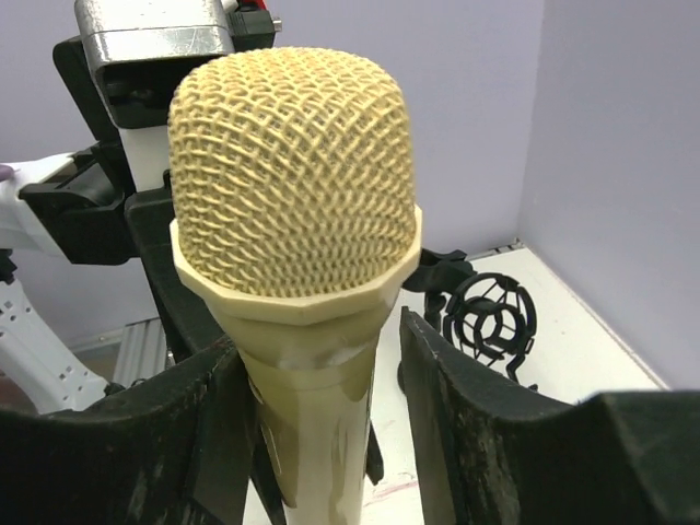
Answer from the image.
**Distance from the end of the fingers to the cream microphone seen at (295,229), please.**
About 0.076 meters.

